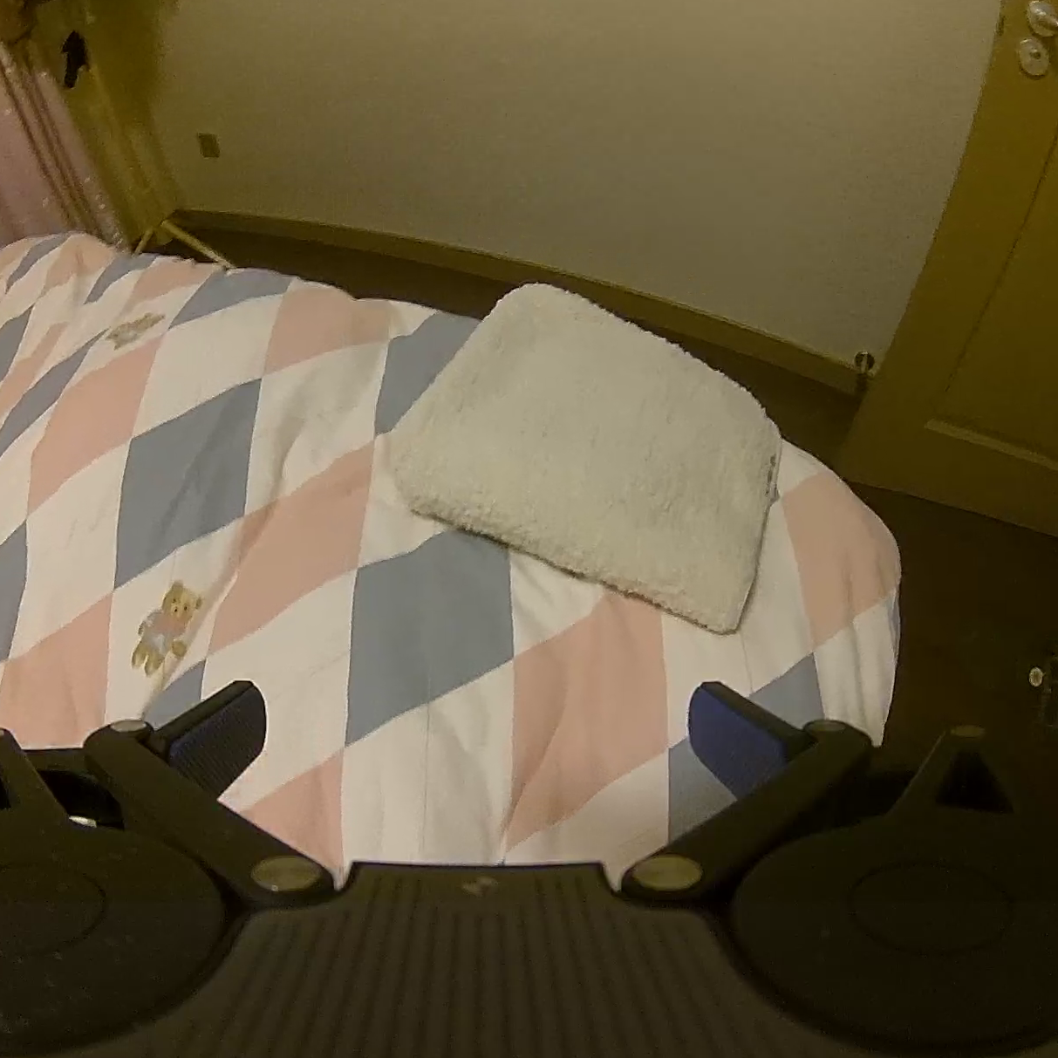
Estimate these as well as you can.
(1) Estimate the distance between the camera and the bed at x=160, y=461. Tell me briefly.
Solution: 53.8 cm from the camera.
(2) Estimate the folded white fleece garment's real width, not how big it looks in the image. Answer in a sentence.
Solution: I'd say 28.4 cm.
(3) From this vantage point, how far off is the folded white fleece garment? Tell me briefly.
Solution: Maybe 47.3 cm.
